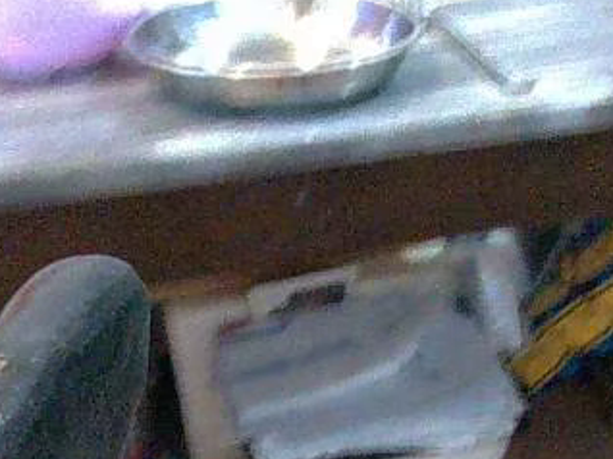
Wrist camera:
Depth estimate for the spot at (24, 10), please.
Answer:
Depth: 0.411 meters.
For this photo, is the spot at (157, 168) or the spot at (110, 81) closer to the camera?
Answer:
Going with the spot at (157, 168).
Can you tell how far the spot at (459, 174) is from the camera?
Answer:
Approximately 0.442 meters.
